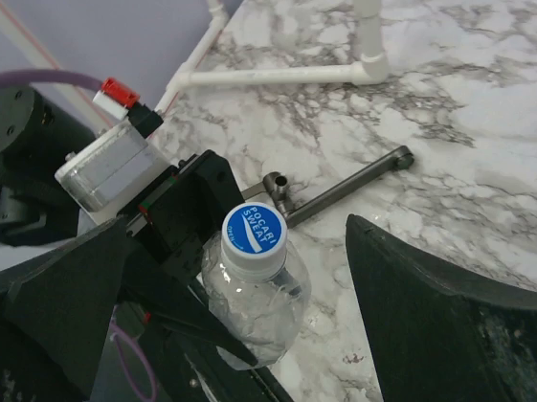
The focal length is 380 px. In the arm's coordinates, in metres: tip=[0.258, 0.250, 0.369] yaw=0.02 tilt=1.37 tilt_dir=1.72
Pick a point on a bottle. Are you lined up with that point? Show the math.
Bottle: at (257, 282)
Spot straight below the gripper: (262, 237)
Offset right in the picture ≈ -0.016 m
Offset up in the picture ≈ -0.015 m
Picture right, in the arm's axes = (cos(yaw), sin(yaw)) = (cos(0.02), sin(0.02)) = (1.000, 0.020)
Picture up, in the arm's axes = (-sin(yaw), cos(yaw)) = (-0.020, 1.000)
Move = offset right × picture right + offset up × picture up = -0.016 × (1.000, 0.020) + (-0.015) × (-0.020, 1.000) = (-0.016, -0.015) m
New position = tip + move = (0.258, 0.250) + (-0.016, -0.015) = (0.242, 0.235) m
Length of the move = √((-0.016)² + (-0.015)²) = 0.022 m
Lined up (within 0.02 m)? 0.022 ≥ 0.02, so no
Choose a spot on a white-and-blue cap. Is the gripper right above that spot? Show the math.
White-and-blue cap: at (254, 230)
Spot straight below the gripper: (262, 237)
Offset right in the picture ≈ -0.004 m
Offset up in the picture ≈ 0.003 m
Picture right, in the arm's axes = (cos(yaw), sin(yaw)) = (cos(0.02), sin(0.02)) = (1.000, 0.020)
Picture up, in the arm's axes = (-sin(yaw), cos(yaw)) = (-0.020, 1.000)
Move = offset right × picture right + offset up × picture up = -0.004 × (1.000, 0.020) + 0.003 × (-0.020, 1.000) = (-0.004, 0.003) m
New position = tip + move = (0.258, 0.250) + (-0.004, 0.003) = (0.254, 0.253) m
Length of the move = √((-0.004)² + 0.003²) = 0.005 m
Lined up (within 0.02 m)? 0.005 < 0.02, so yes
